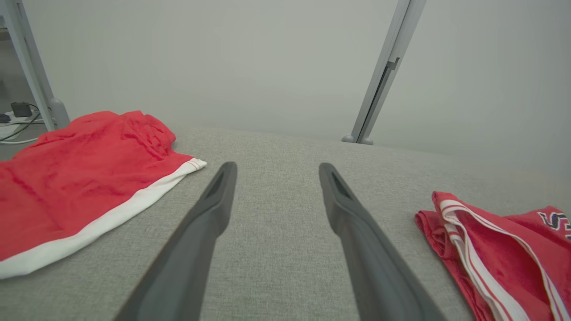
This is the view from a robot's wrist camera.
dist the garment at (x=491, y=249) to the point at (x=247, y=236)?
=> 23.2 cm
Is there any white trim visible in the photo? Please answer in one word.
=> Yes
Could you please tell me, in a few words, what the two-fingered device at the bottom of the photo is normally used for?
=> Gripping and picking up objects
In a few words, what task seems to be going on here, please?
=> Handling or folding fabric items
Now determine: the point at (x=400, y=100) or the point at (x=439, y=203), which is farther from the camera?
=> the point at (x=400, y=100)
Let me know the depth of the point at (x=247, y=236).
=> 21.7 cm
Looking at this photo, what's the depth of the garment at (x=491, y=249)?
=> 19.5 cm
